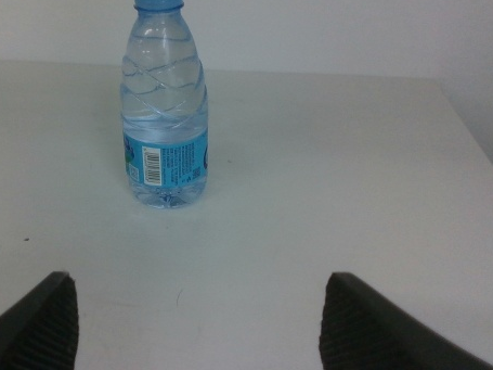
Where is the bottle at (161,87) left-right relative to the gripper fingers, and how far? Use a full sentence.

Centering the tool tip on the bottle at (161,87) calls for a sideways translation of 1.6 centimetres to the left.

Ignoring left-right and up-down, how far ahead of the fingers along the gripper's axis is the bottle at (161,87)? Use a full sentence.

For the fingertips to be even with the bottle at (161,87), the arm must advance 23.2 centimetres.

